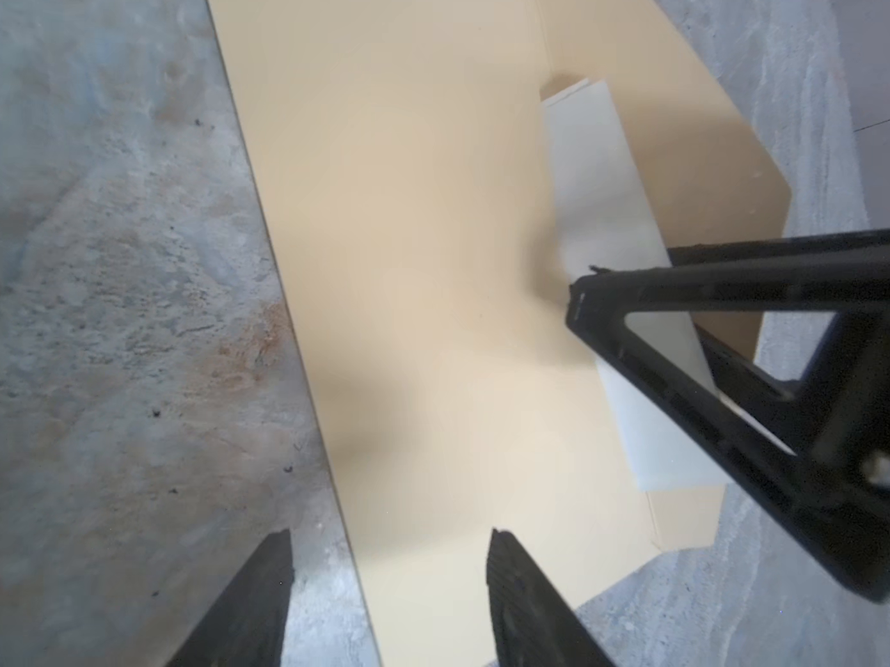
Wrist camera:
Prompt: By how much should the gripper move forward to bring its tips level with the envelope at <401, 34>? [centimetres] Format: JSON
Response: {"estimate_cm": 10.9}

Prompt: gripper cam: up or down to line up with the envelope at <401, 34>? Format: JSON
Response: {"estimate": "up"}

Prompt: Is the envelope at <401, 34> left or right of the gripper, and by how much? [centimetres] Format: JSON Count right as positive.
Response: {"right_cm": 0.6}

